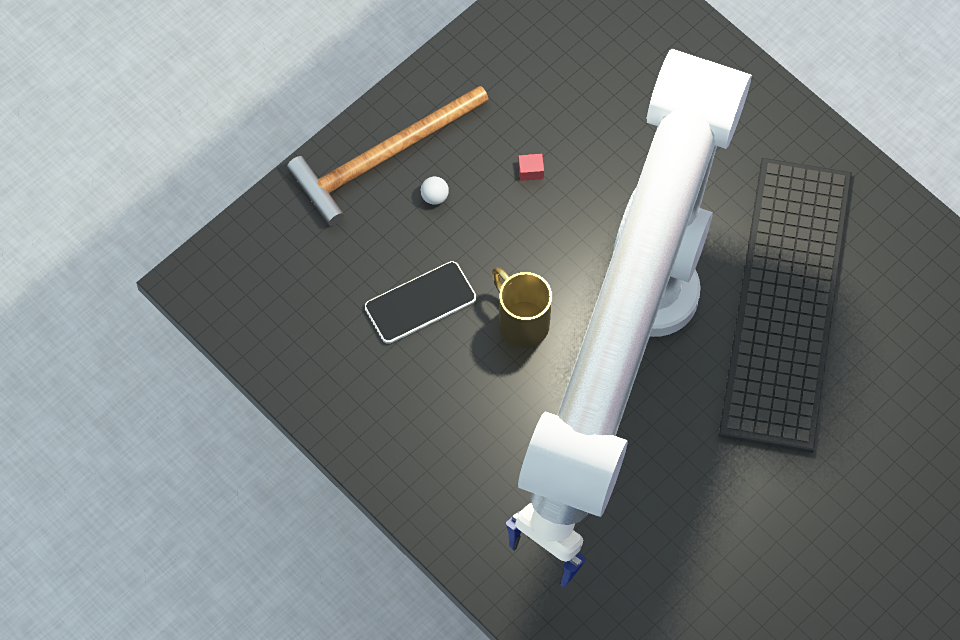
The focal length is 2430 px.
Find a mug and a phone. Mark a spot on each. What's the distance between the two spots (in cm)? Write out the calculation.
Mug: pixel (523, 307), depth ≈ 339.4 cm
Phone: pixel (420, 302), depth ≈ 339.2 cm
Gap in the image plane ≈ 14.4 cm
Depth gap = 339.4 - 339.2 = 0.2 cm
Distance = √(gap in the image plane² + depth gap²) = √(14.4² + 0.2²) = 14.4 cm
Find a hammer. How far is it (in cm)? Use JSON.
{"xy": [377, 155], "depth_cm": 347.0}
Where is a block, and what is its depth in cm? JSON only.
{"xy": [531, 167], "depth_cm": 346.2}
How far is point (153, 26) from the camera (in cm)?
429.2
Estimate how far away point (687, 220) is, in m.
3.025
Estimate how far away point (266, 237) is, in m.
3.442
